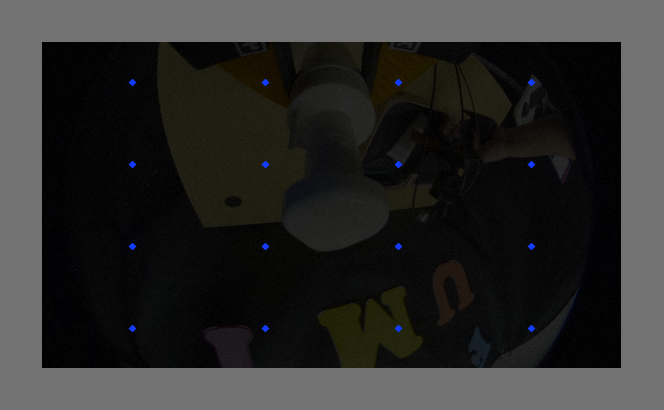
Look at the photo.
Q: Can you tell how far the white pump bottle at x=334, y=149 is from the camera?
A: 0.074 m
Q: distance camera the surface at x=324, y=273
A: 0.789 m
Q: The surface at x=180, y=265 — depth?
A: 0.667 m
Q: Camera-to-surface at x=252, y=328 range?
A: 0.599 m
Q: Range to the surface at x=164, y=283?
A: 0.603 m
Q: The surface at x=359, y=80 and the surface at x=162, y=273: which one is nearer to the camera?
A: The surface at x=359, y=80
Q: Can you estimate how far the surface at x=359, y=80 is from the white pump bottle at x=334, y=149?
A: 0.054 m
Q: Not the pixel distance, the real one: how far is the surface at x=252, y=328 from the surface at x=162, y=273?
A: 0.385 m
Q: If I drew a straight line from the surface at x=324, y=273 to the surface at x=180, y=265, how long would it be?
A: 0.528 m
